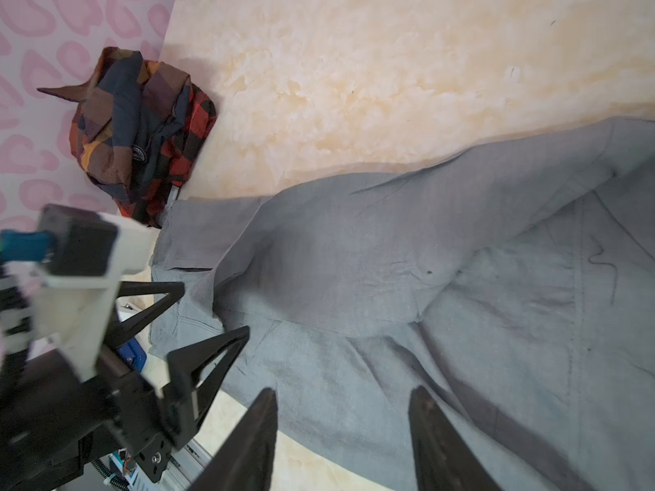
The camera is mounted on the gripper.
- At what distance from the camera does the spot at pixel column 404, row 362 appear (metres)?
- 0.249m.
- At what distance from the camera does the spot at pixel column 281, row 327 appear (metres)?
- 0.337m.
- At what distance from the camera does the spot at pixel column 504, row 89 appear (metres)?
- 0.252m.
- At what distance from the camera does the spot at pixel column 225, row 163 appear (metres)?
- 0.433m.
- At what distance from the camera does the spot at pixel column 631, row 80 appear (metres)?
- 0.207m.
- At what distance from the camera does the spot at pixel column 358, row 205 appear (metres)?
- 0.302m.
